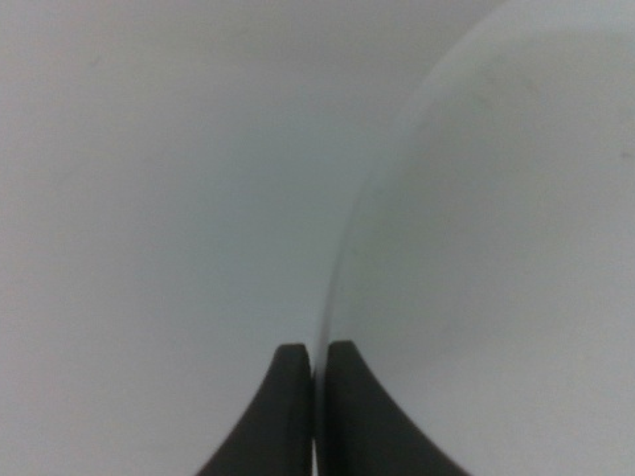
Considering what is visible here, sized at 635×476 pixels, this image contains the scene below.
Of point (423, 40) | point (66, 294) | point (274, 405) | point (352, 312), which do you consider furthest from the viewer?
point (423, 40)

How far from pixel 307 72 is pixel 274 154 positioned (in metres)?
0.035

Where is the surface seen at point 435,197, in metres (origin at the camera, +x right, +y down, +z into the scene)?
(0.032, -0.011, 0.163)

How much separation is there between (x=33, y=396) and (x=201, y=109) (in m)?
0.116

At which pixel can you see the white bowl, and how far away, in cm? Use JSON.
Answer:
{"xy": [541, 238], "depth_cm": 16.9}

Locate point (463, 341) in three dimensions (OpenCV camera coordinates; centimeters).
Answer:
(3.9, 2.8, 16.3)

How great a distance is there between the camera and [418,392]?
160 mm

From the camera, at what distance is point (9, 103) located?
0.207 metres

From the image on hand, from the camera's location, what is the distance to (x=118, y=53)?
0.217 metres

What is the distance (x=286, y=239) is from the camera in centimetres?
22.3

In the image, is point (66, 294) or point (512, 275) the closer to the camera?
point (512, 275)

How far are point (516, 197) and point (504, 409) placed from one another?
0.059 meters

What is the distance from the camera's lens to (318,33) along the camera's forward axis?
0.765ft

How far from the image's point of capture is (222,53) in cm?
22.5

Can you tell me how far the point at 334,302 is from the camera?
17.1 centimetres

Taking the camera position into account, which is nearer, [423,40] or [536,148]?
[536,148]

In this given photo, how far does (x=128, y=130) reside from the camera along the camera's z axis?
215 mm

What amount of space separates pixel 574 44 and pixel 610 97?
0.018 metres
